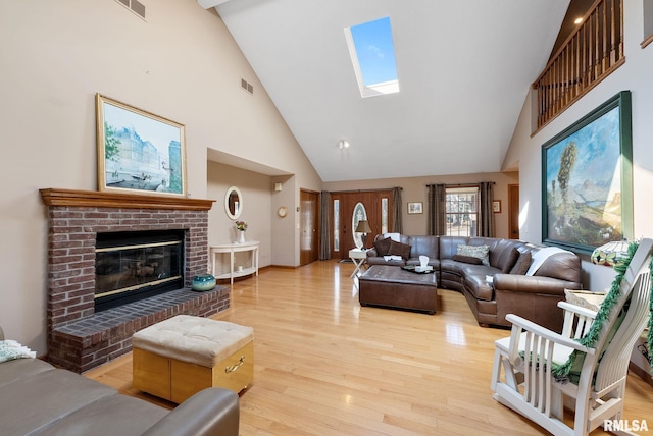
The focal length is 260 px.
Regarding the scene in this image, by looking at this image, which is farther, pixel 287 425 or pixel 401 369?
pixel 401 369

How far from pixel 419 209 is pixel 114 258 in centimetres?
634

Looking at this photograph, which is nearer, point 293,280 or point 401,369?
point 401,369

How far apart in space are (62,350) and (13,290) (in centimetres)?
60

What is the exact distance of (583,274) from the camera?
2.88 m

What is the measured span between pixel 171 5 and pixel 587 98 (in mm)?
4881

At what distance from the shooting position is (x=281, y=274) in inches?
223

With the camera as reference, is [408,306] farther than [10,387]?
Yes

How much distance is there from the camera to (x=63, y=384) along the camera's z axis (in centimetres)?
124

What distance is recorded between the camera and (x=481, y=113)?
16.1ft

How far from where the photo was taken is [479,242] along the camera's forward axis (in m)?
5.01

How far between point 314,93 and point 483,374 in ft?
16.0

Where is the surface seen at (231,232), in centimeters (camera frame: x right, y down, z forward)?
(-187, 29, 514)

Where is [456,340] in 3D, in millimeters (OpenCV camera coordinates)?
(1306, 1234, 2635)

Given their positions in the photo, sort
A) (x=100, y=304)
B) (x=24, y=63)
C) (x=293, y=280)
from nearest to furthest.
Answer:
(x=24, y=63)
(x=100, y=304)
(x=293, y=280)

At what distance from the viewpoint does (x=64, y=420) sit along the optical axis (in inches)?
40.5

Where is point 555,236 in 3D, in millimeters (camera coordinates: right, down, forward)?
(3027, 249, 3469)

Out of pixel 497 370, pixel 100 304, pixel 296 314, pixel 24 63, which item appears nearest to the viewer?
pixel 497 370

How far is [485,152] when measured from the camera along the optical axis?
19.1 feet

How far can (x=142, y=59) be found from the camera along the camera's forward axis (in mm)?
2924

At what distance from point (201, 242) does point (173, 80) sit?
2092mm

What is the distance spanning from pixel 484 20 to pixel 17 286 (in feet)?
19.0

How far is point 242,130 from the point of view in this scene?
443 centimetres
